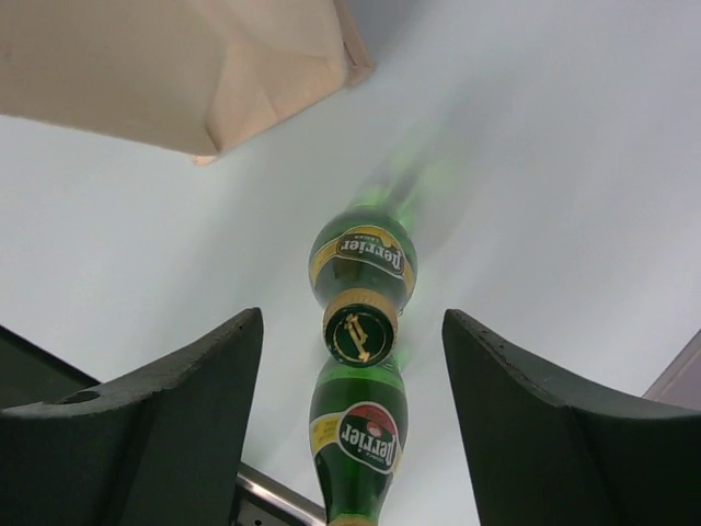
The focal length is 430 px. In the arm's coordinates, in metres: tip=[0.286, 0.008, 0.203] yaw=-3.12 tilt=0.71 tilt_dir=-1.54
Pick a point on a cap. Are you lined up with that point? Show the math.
Cap: at (358, 317)
Where the gripper would land if lowered straight down: (352, 310)
Offset right in the image ≈ 0.002 m
Offset up in the image ≈ -0.002 m
Image right, in the arm's axes = (cos(yaw), sin(yaw)) = (cos(-3.12), sin(-3.12)) = (-1.000, -0.022)
Image up, in the arm's axes = (-sin(yaw), cos(yaw)) = (0.022, -1.000)
Move = offset right × image right + offset up × image up = 0.002 × (-1.000, -0.022) + (-0.002) × (0.022, -1.000) = (-0.002, 0.002) m
Goal = tip + move = (0.286, 0.008) + (-0.002, 0.002) = (0.284, 0.010) m
Length of the move = √((-0.002)² + 0.002²) = 0.003 m
Lined up (within 0.02 m)? 0.003 < 0.02, so yes
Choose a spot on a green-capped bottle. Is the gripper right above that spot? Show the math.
Green-capped bottle: at (358, 413)
Where the gripper would land if lowered straight down: (352, 310)
Offset right in the image ≈ 0.000 m
Offset up in the image ≈ -0.085 m
Image right, in the arm's axes = (cos(yaw), sin(yaw)) = (cos(-3.12), sin(-3.12)) = (-1.000, -0.022)
Image up, in the arm's axes = (-sin(yaw), cos(yaw)) = (0.022, -1.000)
Move = offset right × image right + offset up × image up = 0.000 × (-1.000, -0.022) + (-0.085) × (0.022, -1.000) = (-0.002, 0.085) m
Goal = tip + move = (0.286, 0.008) + (-0.002, 0.085) = (0.284, 0.093) m
Length of the move = √((-0.002)² + 0.085²) = 0.085 m
Lined up (within 0.02 m)? 0.085 ≥ 0.02, so no
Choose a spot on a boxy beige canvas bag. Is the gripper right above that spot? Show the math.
Boxy beige canvas bag: at (183, 76)
Where the gripper would land if lowered straight down: (352, 310)
Offset right in the image ≈ -0.095 m
Offset up in the image ≈ 0.106 m
Image right, in the arm's axes = (cos(yaw), sin(yaw)) = (cos(-3.12), sin(-3.12)) = (-1.000, -0.022)
Image up, in the arm's axes = (-sin(yaw), cos(yaw)) = (0.022, -1.000)
Move = offset right × image right + offset up × image up = -0.095 × (-1.000, -0.022) + 0.106 × (0.022, -1.000) = (0.097, -0.104) m
Goal = tip + move = (0.286, 0.008) + (0.097, -0.104) = (0.383, -0.096) m
Length of the move = √(0.097² + (-0.104)²) = 0.142 m
Lined up (within 0.02 m)? 0.142 ≥ 0.02, so no
